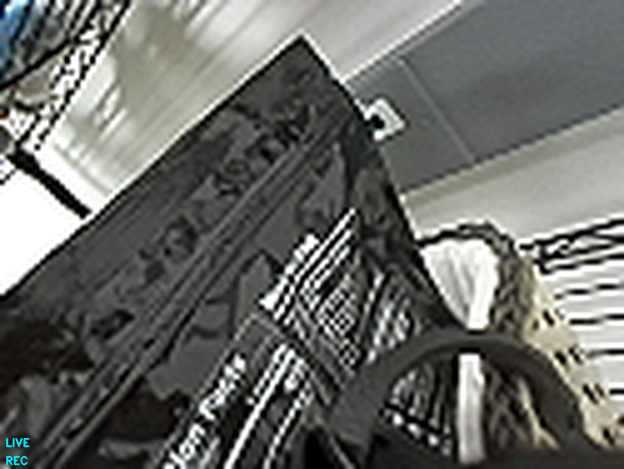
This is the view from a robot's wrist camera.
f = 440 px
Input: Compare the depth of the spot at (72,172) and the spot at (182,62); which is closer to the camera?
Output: spot at (182,62)
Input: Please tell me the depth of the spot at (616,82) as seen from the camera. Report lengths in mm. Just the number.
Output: 328
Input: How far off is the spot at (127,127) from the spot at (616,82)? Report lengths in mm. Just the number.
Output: 547
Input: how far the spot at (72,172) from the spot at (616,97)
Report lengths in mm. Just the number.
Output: 752
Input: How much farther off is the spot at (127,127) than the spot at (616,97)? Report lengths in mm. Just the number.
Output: 263
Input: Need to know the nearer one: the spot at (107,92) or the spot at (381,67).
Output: spot at (381,67)
